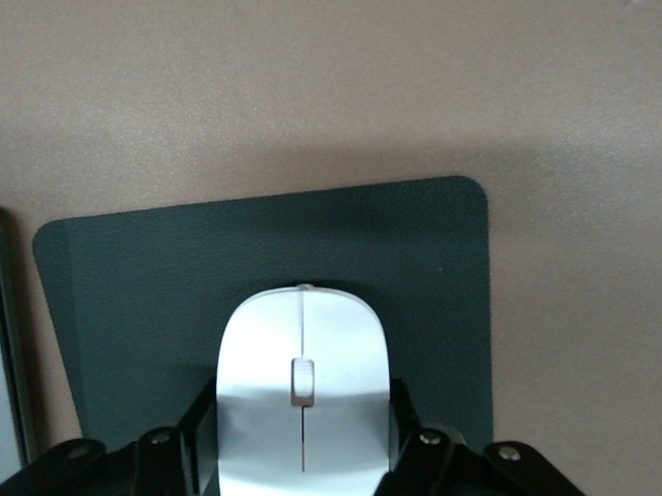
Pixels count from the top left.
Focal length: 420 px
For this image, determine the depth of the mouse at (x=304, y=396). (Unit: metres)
Depth: 0.130 metres.
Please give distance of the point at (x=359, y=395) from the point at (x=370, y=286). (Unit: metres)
About 0.040 metres.
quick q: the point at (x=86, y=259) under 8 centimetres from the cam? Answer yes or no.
No
